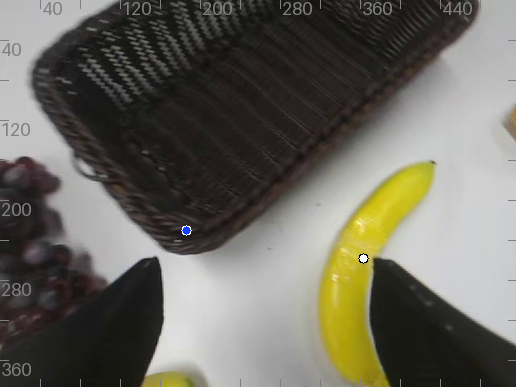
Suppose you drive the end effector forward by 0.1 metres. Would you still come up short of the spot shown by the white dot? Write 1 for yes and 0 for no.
1

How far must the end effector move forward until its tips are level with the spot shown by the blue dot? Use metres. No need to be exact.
0.12 metres

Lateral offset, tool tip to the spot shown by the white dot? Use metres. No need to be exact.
right by 0.08 metres

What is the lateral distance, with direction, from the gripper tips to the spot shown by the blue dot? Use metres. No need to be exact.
left by 0.05 metres

